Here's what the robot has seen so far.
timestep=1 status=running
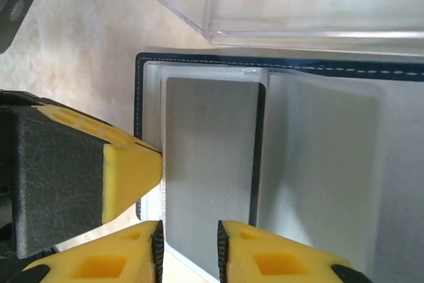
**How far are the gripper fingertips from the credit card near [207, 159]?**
2 in.

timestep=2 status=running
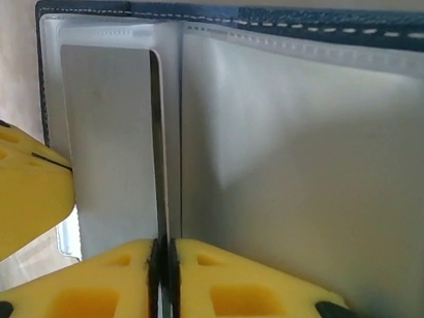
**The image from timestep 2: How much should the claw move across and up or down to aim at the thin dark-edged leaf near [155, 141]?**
Left 0 in; up 1 in.

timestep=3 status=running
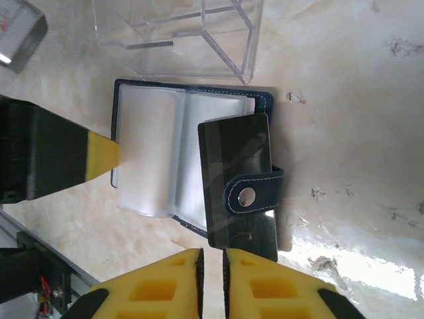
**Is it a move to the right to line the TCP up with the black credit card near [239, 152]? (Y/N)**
Y.

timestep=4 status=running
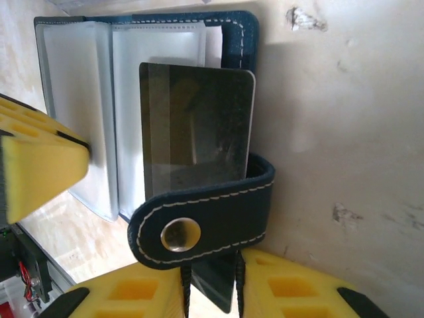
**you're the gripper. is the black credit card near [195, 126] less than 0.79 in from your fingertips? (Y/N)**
N.

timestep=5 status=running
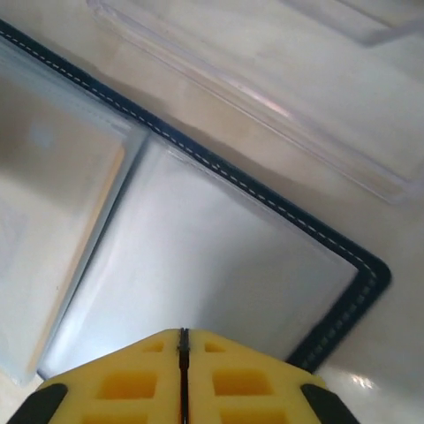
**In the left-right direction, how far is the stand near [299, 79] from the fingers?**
Right 1 in.

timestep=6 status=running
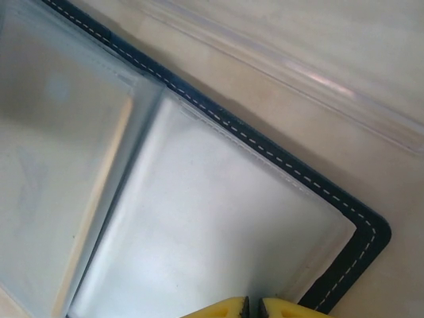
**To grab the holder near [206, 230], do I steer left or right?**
Left.

